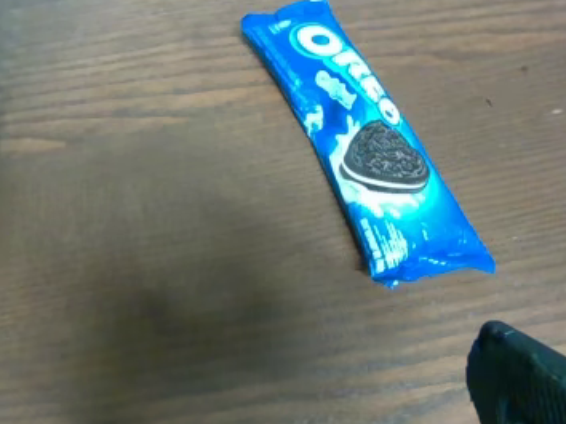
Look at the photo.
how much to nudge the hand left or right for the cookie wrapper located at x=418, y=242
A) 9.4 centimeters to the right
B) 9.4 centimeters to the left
A)
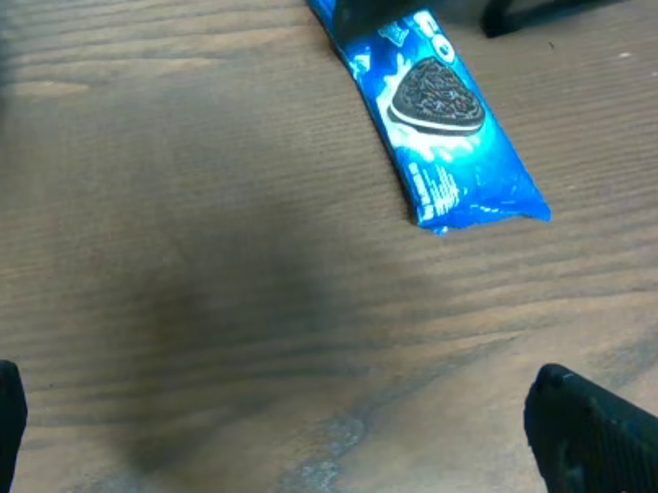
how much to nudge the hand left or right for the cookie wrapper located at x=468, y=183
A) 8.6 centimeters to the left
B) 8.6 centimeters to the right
B)
